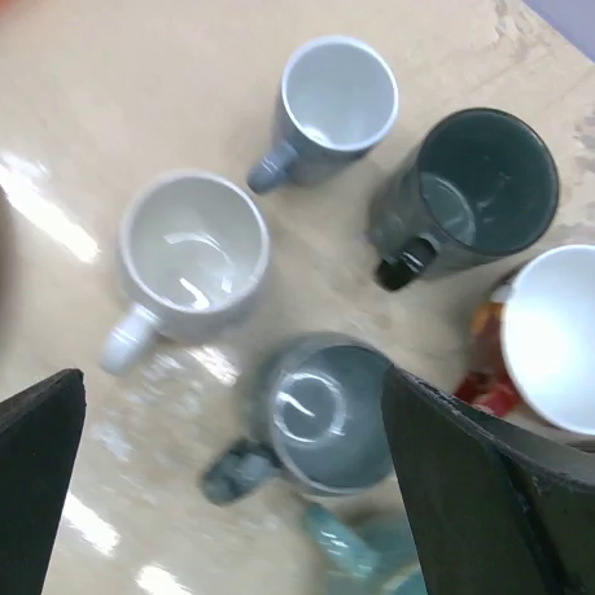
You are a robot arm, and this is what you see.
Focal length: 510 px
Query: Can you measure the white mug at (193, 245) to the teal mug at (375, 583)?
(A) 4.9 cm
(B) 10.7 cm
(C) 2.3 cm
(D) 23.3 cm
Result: D
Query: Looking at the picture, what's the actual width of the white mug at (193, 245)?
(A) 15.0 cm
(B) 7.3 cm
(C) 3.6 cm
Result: B
